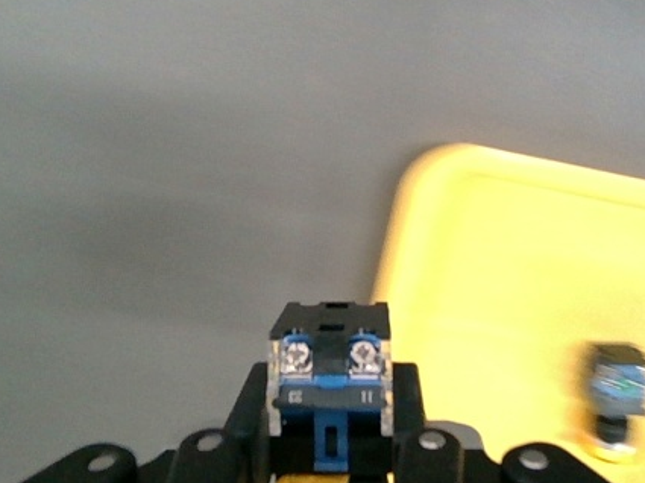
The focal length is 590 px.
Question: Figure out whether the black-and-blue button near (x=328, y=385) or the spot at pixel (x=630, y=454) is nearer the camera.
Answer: black-and-blue button near (x=328, y=385)

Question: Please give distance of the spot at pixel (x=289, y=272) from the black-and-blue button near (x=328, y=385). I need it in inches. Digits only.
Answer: 10.1

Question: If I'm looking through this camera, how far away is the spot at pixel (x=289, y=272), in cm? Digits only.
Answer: 39.3

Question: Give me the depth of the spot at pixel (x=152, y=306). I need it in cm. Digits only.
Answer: 41.1

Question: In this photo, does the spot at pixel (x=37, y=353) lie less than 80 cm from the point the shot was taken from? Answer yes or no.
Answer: Yes

